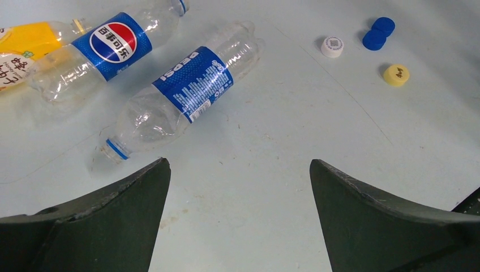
The forward offset of the yellow cap at 395,75 from the gripper's fingertips along the gripper's pointing direction is 191 millimeters.
From the hand's current position, the blue cap at 384,25 is to the right.
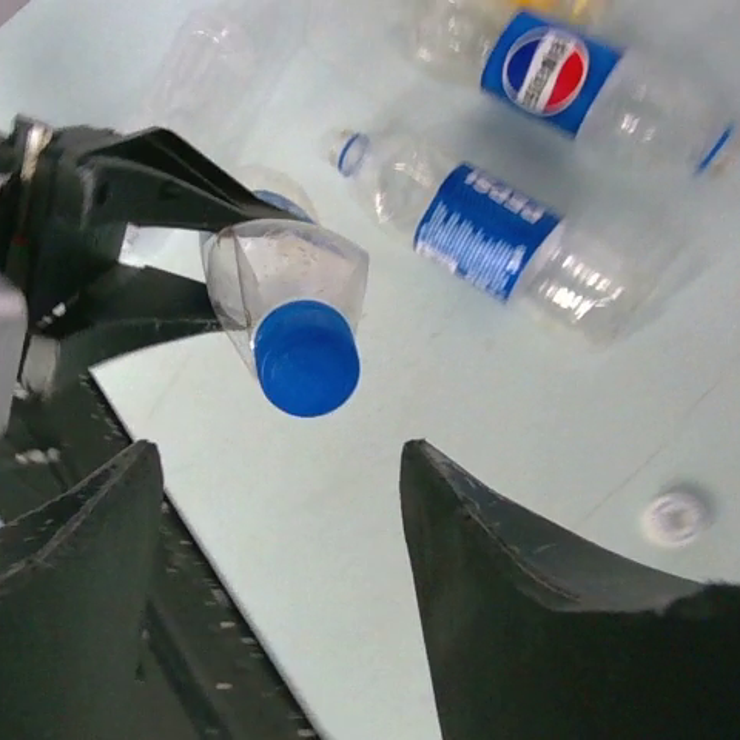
The forward offset of the blue-labelled bottle at 282,265 from the gripper's fingertips along the gripper's pointing direction is 87 millimeters.
